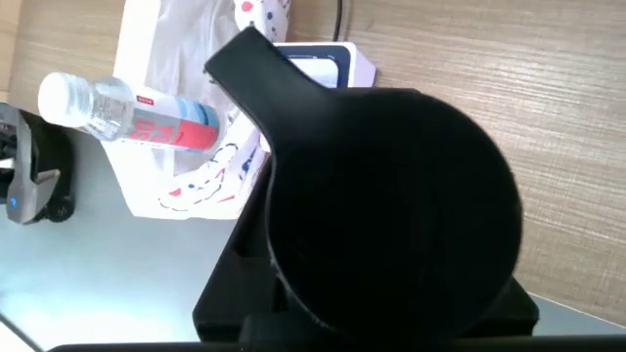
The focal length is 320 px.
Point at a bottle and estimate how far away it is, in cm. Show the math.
Pixel: (133, 115)
Edges: (127, 142), (135, 88)
Span in pixels = sqrt((135 - 127)**2 + (142 - 88)**2) = 55 px
True span ~ 4.7 cm
Distance from the camera = focal length * true span / span in pixels = 320 * 4.7 / 55 = 27.3 cm
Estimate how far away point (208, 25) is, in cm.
41.2
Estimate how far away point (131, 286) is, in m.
1.48
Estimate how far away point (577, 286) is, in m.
0.26
